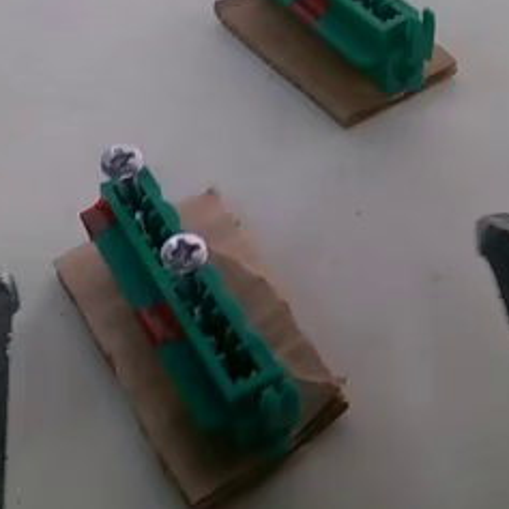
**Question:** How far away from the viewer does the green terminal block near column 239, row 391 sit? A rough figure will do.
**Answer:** around 4 inches

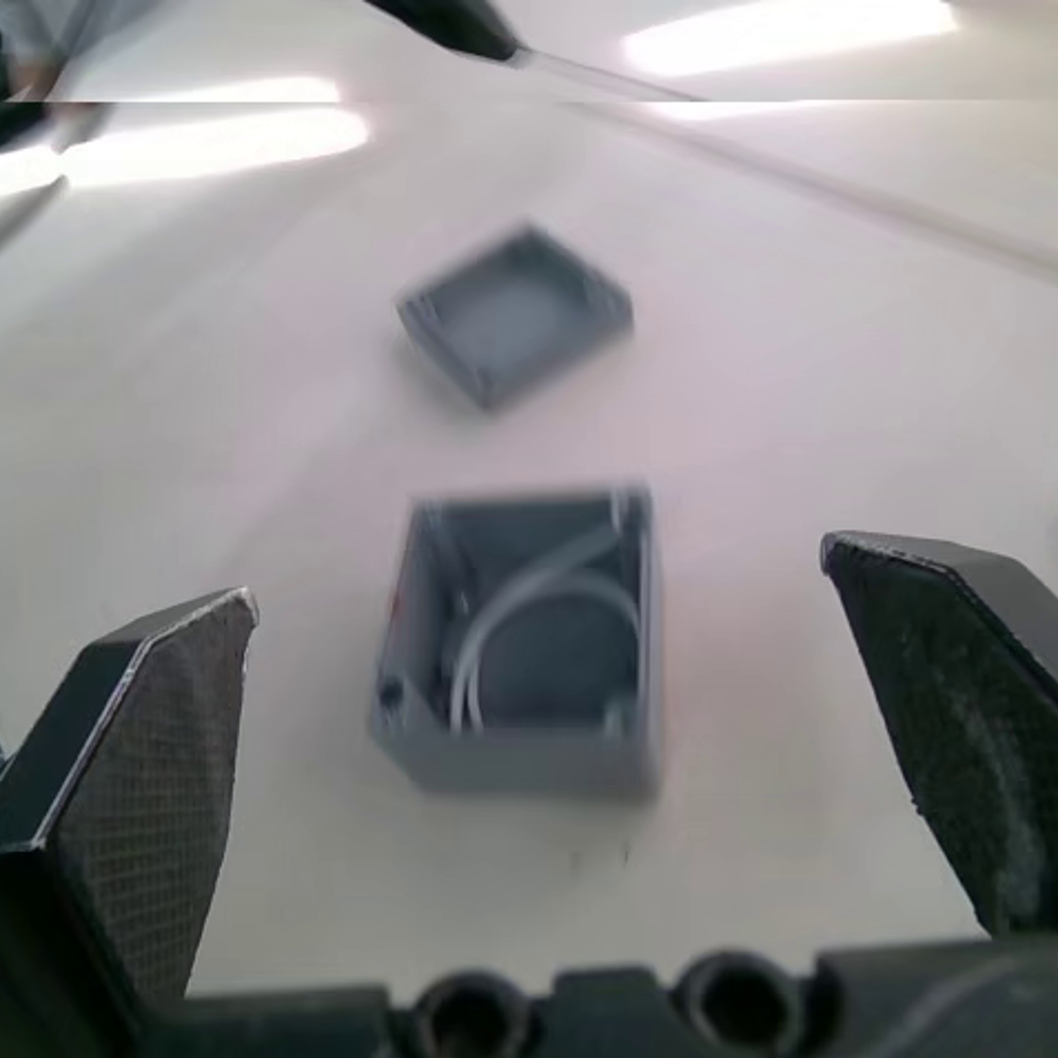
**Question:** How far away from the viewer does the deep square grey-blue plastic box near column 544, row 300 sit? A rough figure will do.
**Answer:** around 15 inches

